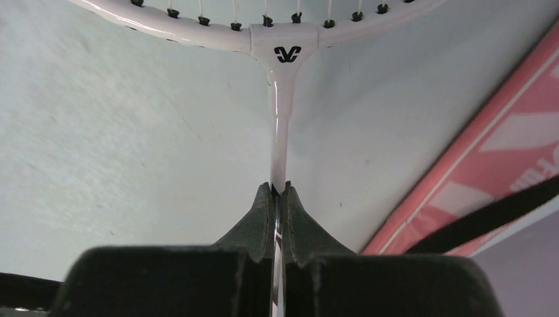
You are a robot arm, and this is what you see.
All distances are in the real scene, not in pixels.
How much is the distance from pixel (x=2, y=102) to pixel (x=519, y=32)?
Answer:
approximately 26.6 centimetres
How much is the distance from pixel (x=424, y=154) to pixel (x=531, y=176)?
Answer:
approximately 7.9 centimetres
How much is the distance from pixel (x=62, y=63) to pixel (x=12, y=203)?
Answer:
approximately 9.5 centimetres
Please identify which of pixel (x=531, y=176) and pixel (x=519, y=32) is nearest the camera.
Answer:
pixel (x=519, y=32)
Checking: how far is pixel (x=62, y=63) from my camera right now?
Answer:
approximately 11.8 centimetres
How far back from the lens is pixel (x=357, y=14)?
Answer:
approximately 9.3 centimetres
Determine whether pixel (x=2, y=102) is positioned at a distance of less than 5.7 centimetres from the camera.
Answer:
no
